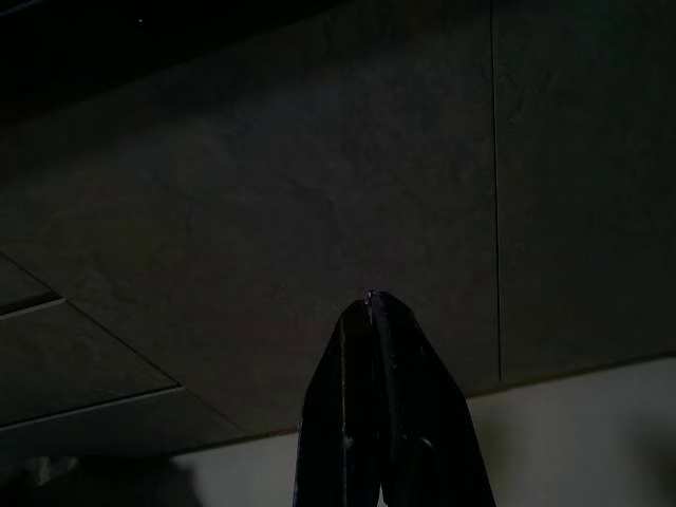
What's nearer the camera in this picture, the surface at (378, 369) or the surface at (592, 217)?
[A] the surface at (592, 217) [B] the surface at (378, 369)
Answer: B
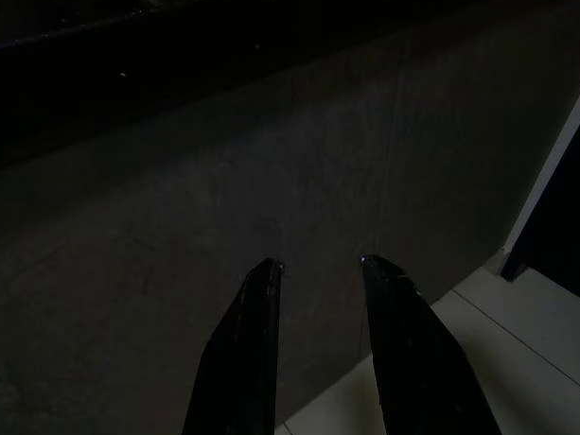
What's nearer the camera in this picture, the surface at (125, 358) or the surface at (475, 160)?
[A] the surface at (475, 160) [B] the surface at (125, 358)
Answer: B
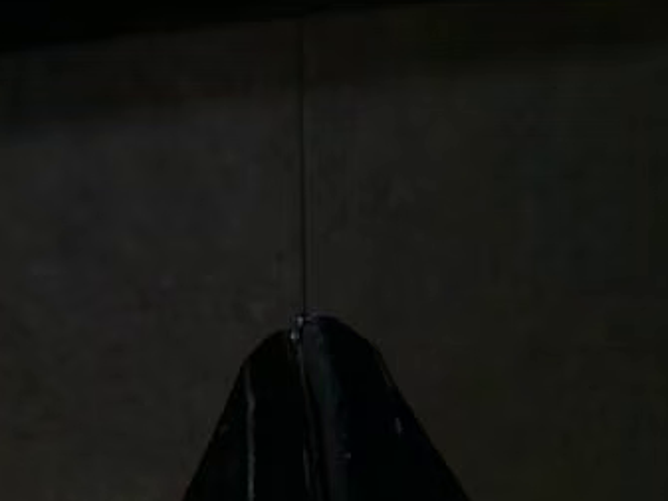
What's nearer the camera in this picture, the surface at (357, 22) or the surface at (290, 268)?
[A] the surface at (290, 268) [B] the surface at (357, 22)
Answer: B
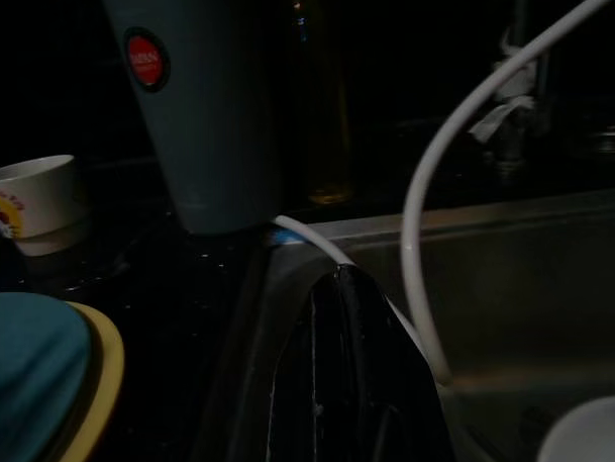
What's nearer the camera in this picture, the surface at (334, 278) or the surface at (304, 273)?
[A] the surface at (304, 273) [B] the surface at (334, 278)
Answer: B
